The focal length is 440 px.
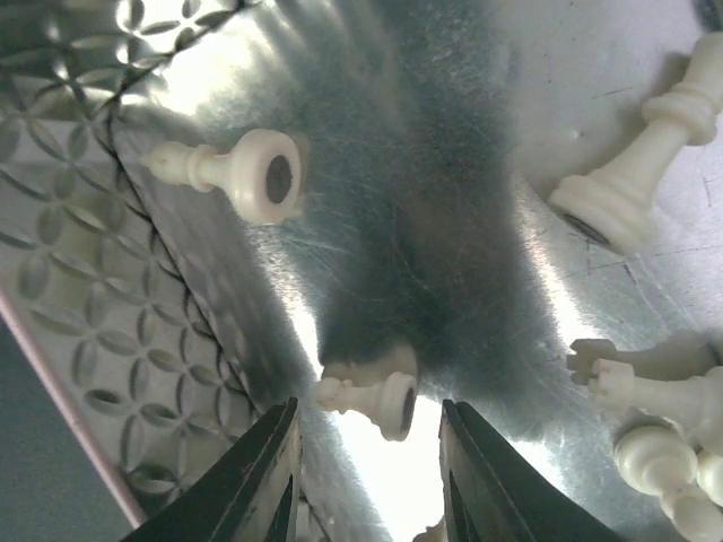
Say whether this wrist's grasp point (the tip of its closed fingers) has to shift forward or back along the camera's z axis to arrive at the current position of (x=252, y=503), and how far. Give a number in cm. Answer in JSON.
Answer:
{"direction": "back", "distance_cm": 3.4}

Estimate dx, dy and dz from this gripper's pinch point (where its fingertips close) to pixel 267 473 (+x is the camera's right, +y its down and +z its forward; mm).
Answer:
(-17, -2, -27)

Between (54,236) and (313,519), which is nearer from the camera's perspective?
(54,236)

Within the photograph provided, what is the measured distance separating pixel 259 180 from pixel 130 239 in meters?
0.038

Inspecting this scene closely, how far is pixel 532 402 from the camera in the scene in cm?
10.8

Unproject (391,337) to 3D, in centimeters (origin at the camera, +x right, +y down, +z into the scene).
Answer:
(0.9, 1.6, 10.9)

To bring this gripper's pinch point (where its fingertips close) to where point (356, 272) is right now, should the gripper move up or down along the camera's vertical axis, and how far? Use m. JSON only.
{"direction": "up", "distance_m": 0.033}

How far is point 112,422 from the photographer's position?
0.079 metres

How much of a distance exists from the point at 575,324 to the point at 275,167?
0.076m

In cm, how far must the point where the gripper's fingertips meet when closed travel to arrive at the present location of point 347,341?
2.3

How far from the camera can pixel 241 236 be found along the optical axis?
11.0 cm

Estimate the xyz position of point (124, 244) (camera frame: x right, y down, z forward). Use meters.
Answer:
(-0.053, -0.006, 0.101)

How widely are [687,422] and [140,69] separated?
14.3 centimetres

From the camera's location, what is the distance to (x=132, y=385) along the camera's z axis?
8.7 cm

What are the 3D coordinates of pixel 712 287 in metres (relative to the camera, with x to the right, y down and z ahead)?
(0.076, 0.003, 0.094)

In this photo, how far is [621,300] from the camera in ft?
0.322

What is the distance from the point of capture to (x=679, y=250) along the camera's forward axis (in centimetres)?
9.3

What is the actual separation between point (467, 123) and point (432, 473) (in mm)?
89

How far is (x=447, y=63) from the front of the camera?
0.304ft

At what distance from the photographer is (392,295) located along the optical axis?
0.350 feet

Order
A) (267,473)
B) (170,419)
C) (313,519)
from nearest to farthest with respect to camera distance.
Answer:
1. (267,473)
2. (170,419)
3. (313,519)

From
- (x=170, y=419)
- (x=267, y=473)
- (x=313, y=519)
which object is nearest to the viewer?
(x=267, y=473)

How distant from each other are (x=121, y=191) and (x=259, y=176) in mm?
42

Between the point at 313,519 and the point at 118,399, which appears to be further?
the point at 313,519

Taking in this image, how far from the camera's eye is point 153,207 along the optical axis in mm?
112

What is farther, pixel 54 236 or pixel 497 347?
pixel 497 347

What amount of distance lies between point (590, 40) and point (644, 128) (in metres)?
0.021
